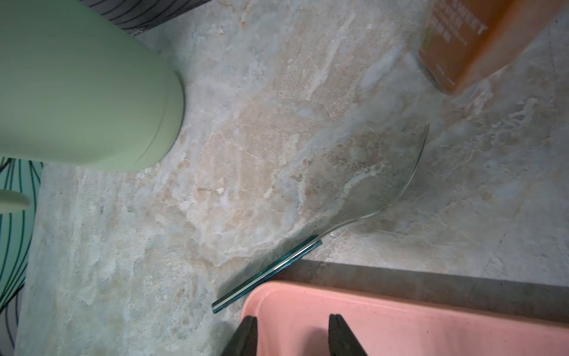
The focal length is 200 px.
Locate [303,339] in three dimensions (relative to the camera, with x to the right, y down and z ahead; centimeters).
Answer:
(1.2, 12.4, 16.3)

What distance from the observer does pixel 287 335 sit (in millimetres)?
167

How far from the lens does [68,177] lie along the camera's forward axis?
305 mm

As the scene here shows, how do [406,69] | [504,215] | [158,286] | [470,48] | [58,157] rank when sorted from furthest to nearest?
[158,286] > [58,157] > [406,69] > [504,215] > [470,48]

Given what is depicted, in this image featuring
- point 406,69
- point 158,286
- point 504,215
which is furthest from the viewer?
point 158,286

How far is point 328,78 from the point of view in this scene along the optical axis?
0.17 meters

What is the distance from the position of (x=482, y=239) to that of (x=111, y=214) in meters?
0.39

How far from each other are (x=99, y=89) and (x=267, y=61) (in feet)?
0.49

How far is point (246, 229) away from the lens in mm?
195

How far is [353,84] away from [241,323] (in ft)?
0.56

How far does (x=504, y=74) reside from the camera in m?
0.13

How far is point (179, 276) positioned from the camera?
0.729 ft

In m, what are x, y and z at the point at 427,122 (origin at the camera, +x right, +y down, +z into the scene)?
(0.100, -0.037, 0.143)

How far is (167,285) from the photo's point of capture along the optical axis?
0.23 m

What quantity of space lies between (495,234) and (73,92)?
0.32 meters

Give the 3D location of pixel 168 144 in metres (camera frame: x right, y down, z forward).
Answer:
(-0.144, -0.036, 0.237)

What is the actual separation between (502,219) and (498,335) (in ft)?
0.21

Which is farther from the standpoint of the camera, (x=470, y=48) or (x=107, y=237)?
(x=107, y=237)

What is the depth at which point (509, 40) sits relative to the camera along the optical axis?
0.10 meters

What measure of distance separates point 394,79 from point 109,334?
17.00 inches

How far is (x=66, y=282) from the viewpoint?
1.000 feet

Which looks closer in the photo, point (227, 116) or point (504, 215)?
point (504, 215)

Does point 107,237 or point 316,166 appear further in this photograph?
point 107,237
